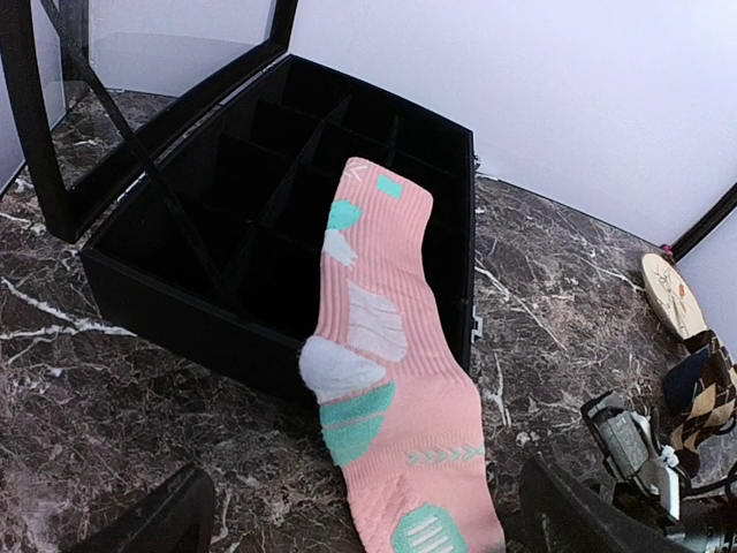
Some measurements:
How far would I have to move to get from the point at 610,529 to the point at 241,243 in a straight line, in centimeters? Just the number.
25.9
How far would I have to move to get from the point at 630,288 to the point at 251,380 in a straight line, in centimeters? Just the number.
57.0
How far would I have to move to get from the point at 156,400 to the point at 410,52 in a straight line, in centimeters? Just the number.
45.0
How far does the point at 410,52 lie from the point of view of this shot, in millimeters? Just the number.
425
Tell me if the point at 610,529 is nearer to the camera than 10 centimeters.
yes
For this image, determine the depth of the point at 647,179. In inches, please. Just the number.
22.8
